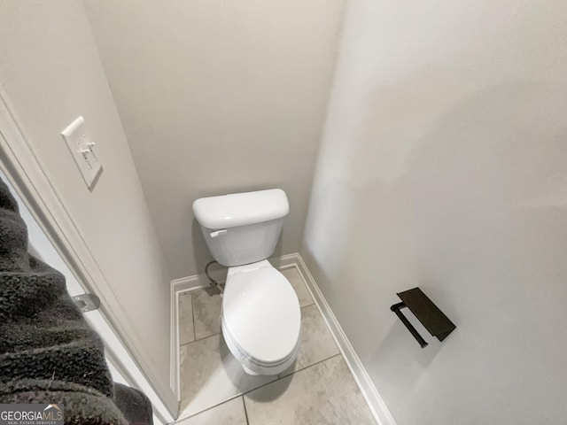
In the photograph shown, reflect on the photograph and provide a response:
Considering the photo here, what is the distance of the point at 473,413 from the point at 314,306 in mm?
876

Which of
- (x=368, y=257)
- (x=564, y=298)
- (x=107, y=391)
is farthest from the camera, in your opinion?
(x=368, y=257)

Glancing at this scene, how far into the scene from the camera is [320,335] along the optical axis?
1314mm

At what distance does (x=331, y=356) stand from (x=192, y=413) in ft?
2.24

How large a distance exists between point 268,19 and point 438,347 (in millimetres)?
1160

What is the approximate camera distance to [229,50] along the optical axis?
2.63ft

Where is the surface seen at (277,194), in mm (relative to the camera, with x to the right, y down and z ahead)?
(-27, -87, 1129)

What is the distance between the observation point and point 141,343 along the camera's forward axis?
2.12 feet

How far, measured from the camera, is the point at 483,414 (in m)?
0.61

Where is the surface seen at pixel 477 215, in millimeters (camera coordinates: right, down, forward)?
(450, 7, 548)

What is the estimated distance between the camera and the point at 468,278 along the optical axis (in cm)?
59

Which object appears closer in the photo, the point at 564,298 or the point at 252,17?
the point at 564,298

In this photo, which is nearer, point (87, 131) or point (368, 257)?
point (87, 131)

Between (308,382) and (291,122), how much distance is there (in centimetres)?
121

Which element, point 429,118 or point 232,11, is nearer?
point 429,118

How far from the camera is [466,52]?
1.69 ft

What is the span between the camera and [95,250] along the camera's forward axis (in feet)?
1.54

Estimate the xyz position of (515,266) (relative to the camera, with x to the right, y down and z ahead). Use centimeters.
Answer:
(49, 11, 50)

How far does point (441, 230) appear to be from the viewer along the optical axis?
637 millimetres

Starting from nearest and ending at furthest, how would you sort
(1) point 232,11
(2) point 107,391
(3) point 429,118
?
1. (2) point 107,391
2. (3) point 429,118
3. (1) point 232,11

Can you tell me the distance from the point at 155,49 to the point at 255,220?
0.68 meters

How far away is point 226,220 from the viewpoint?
3.27 ft

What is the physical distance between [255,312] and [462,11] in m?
1.07
